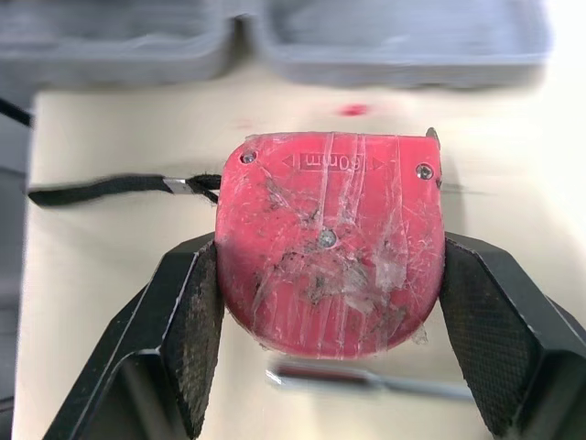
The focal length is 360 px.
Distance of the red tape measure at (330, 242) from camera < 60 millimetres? no
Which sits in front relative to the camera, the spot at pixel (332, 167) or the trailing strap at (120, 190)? the spot at pixel (332, 167)
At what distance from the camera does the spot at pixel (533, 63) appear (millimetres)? about 144 millimetres
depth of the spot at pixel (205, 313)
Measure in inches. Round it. about 3 inches
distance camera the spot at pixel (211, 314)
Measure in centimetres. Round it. about 8 centimetres
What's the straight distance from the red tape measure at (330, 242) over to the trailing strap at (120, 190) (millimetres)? about 86 millimetres
